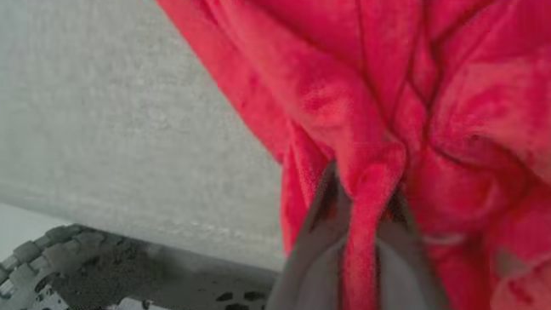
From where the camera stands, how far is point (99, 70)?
155 mm

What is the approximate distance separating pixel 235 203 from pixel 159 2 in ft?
0.223

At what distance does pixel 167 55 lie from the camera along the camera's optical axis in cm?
14.2

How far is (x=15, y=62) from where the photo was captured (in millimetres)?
171

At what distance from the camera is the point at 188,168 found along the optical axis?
0.491 feet

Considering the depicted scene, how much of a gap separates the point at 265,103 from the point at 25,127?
10.6 centimetres

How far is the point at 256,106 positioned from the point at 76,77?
73mm

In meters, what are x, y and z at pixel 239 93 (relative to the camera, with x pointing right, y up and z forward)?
(-0.011, 0.019, 0.130)

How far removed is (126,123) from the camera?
0.157 meters

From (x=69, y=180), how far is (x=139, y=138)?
0.039 m

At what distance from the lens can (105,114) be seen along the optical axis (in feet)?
0.523

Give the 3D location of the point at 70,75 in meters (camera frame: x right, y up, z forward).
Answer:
(-0.073, 0.029, 0.162)

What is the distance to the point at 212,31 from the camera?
0.129 metres

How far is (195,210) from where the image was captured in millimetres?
152

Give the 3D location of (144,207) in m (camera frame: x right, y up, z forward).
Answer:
(-0.047, -0.019, 0.162)

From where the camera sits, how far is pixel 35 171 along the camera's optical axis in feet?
0.596

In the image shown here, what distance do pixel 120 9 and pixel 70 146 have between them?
0.185 ft
